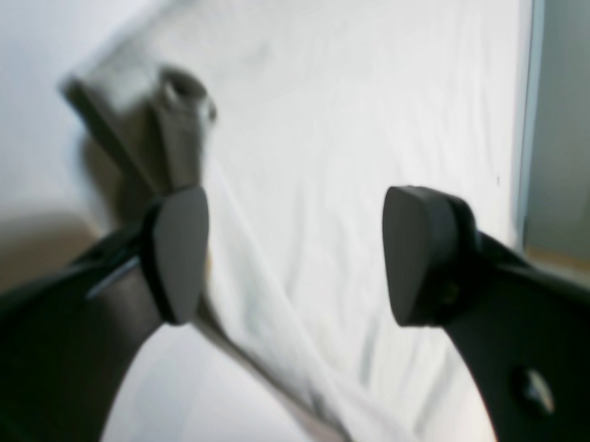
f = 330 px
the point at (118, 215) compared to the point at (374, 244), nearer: point at (118, 215)
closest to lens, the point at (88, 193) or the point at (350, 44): point at (88, 193)
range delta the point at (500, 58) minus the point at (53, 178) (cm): 28.8
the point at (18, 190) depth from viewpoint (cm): 11.6
